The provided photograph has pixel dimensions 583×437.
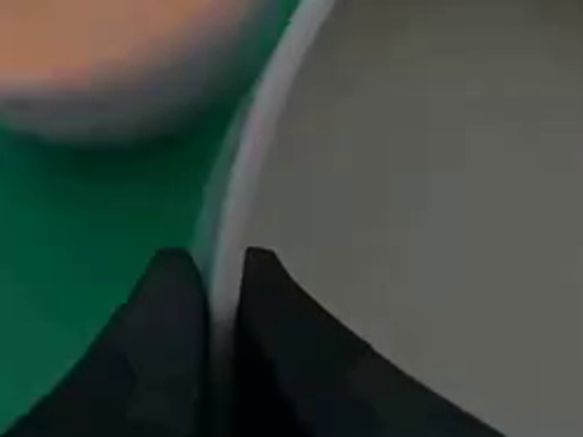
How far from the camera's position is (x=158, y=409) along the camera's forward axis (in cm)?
6.2

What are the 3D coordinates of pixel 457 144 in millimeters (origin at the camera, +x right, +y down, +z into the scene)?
(31, -15, 156)

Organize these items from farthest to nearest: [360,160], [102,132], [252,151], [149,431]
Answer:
[102,132]
[360,160]
[252,151]
[149,431]

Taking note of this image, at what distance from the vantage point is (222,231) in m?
0.093

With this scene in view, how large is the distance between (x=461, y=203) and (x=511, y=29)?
0.116 ft

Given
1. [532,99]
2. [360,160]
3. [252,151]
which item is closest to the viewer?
[252,151]

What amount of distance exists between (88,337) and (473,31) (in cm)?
23.2

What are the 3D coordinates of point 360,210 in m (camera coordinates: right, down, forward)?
(0.012, -0.002, 0.146)

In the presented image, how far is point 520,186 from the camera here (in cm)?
16.6

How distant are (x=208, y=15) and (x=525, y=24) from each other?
152mm

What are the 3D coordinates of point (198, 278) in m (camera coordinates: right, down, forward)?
(-0.011, 0.007, 0.092)

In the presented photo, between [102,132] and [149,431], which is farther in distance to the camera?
[102,132]

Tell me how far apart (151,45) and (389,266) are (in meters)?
0.163

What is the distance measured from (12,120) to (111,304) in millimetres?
92

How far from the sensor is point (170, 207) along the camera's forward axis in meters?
0.357

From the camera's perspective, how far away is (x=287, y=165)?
5.22 inches

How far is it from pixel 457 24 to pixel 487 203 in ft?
0.118

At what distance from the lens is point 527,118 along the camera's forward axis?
16.4cm

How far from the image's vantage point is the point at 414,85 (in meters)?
0.148

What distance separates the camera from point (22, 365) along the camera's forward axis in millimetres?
324

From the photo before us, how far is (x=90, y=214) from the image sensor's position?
35.9cm

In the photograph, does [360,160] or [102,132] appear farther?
[102,132]
